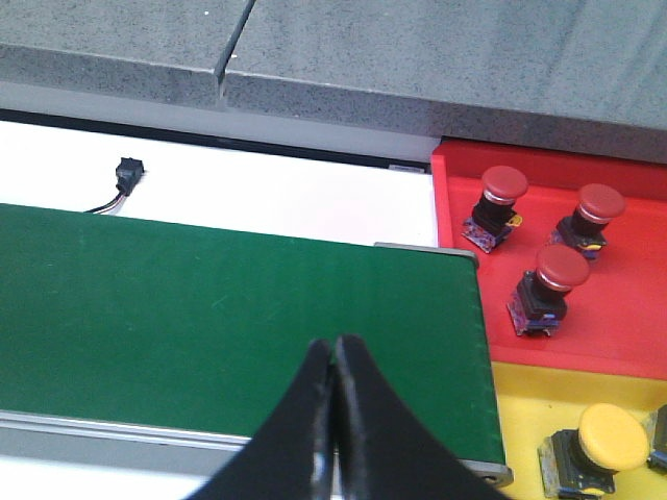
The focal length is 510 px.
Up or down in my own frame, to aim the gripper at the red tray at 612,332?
For pointing at the red tray at 612,332, the required vertical shift in the gripper's own frame is down.
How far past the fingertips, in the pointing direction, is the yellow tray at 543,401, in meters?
About 0.218 m along the axis.
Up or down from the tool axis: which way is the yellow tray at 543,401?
In the gripper frame, pointing straight at the yellow tray at 543,401 requires the gripper to move down.
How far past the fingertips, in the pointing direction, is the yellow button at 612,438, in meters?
About 0.135 m along the axis.
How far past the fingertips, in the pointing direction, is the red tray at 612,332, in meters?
About 0.277 m along the axis.
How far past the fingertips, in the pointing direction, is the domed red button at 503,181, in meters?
About 0.321 m along the axis.
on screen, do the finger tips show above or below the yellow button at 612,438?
In the photo, the finger tips are above the yellow button at 612,438.
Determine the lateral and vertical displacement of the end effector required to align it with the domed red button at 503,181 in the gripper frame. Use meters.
It's 0.139 m to the right and 0.035 m down in the gripper's frame.
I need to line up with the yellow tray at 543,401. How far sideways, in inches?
Just about 6.0 in to the right.
